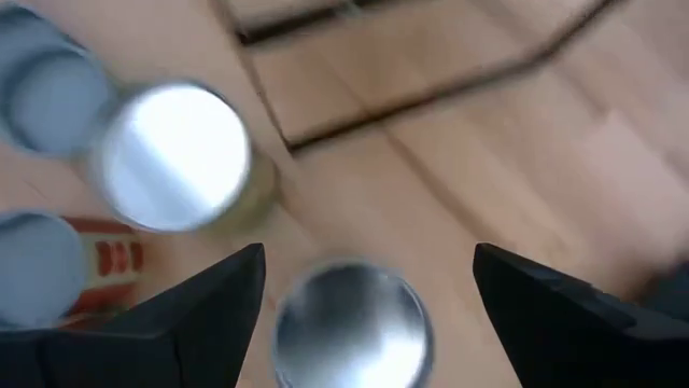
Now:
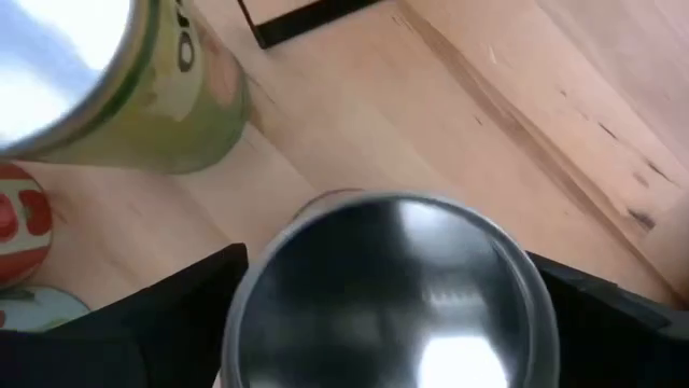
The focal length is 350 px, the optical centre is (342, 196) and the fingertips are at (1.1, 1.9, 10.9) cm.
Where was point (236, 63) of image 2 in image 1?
[274, 166]
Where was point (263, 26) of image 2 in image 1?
[295, 146]
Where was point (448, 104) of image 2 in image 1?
[416, 199]
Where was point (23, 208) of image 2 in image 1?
[130, 252]
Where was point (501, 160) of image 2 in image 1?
[450, 235]
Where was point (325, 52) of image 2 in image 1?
[336, 163]
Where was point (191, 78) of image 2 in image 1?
[257, 188]
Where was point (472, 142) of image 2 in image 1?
[430, 224]
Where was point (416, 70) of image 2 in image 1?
[396, 178]
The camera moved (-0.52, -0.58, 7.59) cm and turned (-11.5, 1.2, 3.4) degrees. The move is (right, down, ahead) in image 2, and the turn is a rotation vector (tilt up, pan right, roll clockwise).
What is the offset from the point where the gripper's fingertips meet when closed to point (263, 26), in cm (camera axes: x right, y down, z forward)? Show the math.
Same point in image 1: (295, 146)
Lens distortion: small
Without the rotation = (295, 146) rotated by (11.5, -1.2, -3.4) degrees = (280, 74)
Parallax in y = 74 - 26 = 48 px
Pixels from centre = 74 - 196 = -122 px
Depth = (focal length · move down - pixels from centre · move ahead) / parallax = (350 · (-0.58) - (-122) · 7.59) / 48 = (-203 - (-925.98)) / 48 = 722.98 / 48 = 15.1 cm
Right of the camera = (x - centre x) · depth / focal length = (263 - 342) · 15.1 / 350 = -3.4 cm
Down from the camera = (y - centre y) · depth / focal length = (26 - 196) · 15.1 / 350 = -7.3 cm
From the fingertips = (right, down, depth) - fingertips = (-3.4, -7.3, 15.1) - (1.1, 1.9, 10.9) = (-4.5, -9.2, 4.2) cm
If I closed now, would that point be between the fingertips? no
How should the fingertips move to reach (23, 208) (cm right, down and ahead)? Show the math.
Same point in image 1: (130, 252)
Lens distortion: small
Without the rotation = (130, 252) rotated by (11.5, -1.2, -3.4) degrees = (125, 194)
Parallax in x = 125 - 23 = 102 px
Pixels from centre = 125 - 342 = -217 px
Depth = (focal length · move right - pixels from centre · move ahead) / parallax = (350 · (-0.52) - (-217) · 7.59) / 102 = (-182 - (-1647.03)) / 102 = 1465.03 / 102 = 14.4 cm
Right of the camera ≈ -13.3 cm
Down from the camera ≈ 0.5 cm
From the fingertips = (right, down, depth) - fingertips = (-13.3, 0.5, 14.4) - (1.1, 1.9, 10.9) = (-14.4, -1.4, 3.5) cm
If I closed now, would that point be between the fingertips? no
